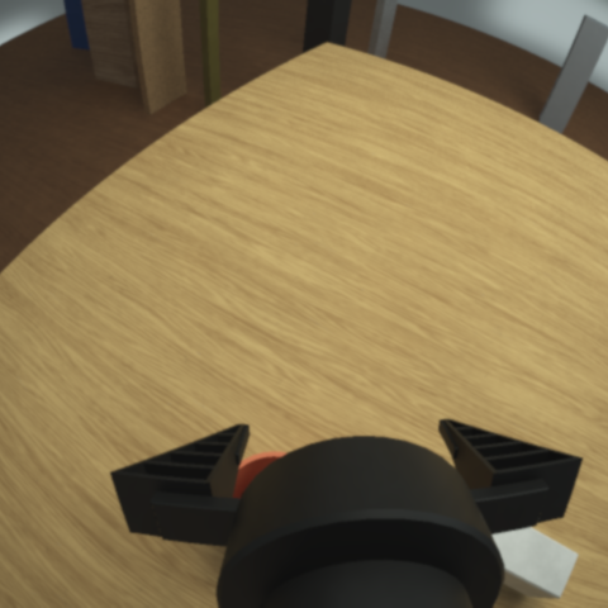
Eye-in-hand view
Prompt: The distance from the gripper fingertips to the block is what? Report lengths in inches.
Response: 8 inches

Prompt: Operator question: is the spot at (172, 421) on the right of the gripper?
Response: No

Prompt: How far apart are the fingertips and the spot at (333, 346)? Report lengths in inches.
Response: 8 inches

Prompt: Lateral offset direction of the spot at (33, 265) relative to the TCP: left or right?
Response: Left

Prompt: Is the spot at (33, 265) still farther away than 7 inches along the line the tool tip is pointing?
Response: Yes

